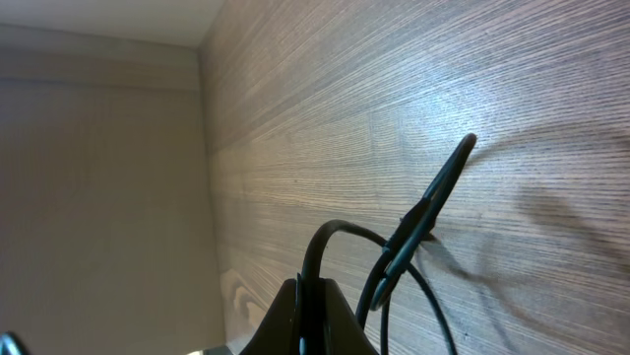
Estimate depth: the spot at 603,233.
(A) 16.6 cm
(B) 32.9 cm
A
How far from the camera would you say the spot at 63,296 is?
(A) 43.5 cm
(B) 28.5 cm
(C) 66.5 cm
C
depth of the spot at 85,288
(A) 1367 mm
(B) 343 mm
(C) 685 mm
C
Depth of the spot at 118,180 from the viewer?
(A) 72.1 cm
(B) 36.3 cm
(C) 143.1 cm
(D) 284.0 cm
A
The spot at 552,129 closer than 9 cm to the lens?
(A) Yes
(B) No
B
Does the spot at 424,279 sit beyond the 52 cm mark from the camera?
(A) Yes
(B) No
B
